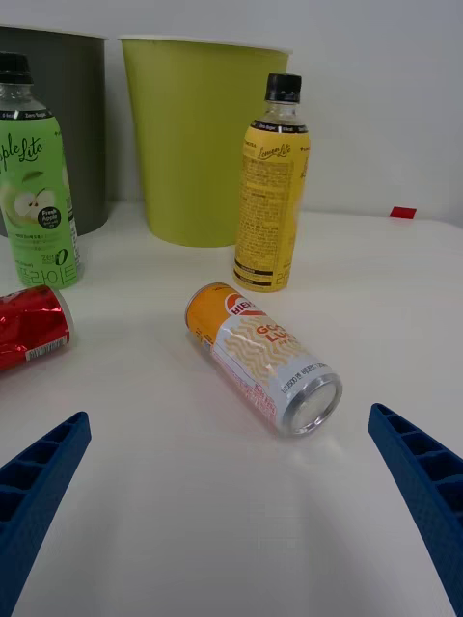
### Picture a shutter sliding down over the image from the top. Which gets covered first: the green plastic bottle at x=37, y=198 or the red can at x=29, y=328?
The green plastic bottle

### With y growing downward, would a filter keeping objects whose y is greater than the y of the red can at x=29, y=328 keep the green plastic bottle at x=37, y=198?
No

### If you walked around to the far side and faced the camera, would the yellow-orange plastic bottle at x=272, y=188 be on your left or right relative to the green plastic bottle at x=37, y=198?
Left

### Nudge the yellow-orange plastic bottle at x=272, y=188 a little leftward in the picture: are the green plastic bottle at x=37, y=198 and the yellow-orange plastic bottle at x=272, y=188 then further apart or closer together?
Closer together

